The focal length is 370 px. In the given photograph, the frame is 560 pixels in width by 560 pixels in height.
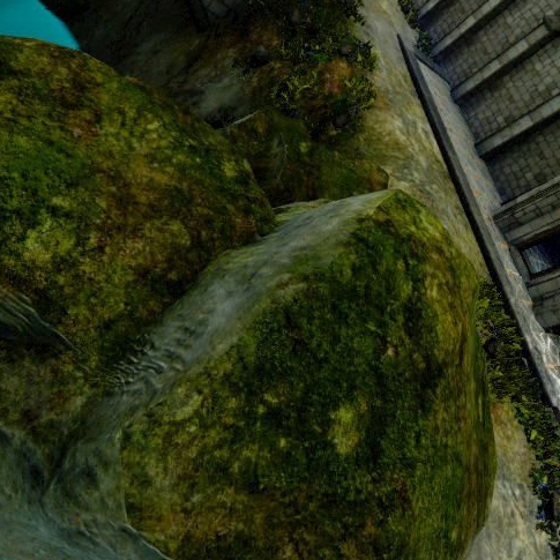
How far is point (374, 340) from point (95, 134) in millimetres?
3034

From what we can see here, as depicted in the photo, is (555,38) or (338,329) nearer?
(338,329)

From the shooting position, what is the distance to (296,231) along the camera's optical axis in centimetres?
326

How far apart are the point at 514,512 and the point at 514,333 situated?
16.4ft

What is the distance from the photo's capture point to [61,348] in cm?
271

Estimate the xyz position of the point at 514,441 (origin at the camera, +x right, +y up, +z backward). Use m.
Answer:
(5.62, -3.86, -8.76)

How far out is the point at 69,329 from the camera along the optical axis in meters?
2.71

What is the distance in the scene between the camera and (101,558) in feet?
7.30

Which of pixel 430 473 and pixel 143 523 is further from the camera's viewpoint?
pixel 430 473

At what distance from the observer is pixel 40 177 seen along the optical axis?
299 cm

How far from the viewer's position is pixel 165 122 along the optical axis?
153 inches

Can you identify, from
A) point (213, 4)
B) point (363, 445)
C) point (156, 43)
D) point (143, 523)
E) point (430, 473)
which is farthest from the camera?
point (156, 43)

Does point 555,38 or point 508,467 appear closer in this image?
point 508,467

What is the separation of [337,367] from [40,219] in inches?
97.5

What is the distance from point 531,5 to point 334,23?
10.2 m

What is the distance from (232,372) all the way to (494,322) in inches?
381

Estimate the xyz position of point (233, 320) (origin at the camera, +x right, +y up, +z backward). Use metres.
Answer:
(-0.29, -0.26, -2.41)

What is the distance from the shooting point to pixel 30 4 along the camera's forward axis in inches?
633

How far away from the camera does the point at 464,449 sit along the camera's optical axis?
3032mm

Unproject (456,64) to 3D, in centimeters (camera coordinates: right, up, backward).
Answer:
(898, 1096, -1820)

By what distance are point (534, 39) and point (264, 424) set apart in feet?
65.8

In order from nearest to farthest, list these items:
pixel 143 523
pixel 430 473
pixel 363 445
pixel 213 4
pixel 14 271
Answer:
pixel 143 523, pixel 363 445, pixel 430 473, pixel 14 271, pixel 213 4

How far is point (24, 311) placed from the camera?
2669 millimetres
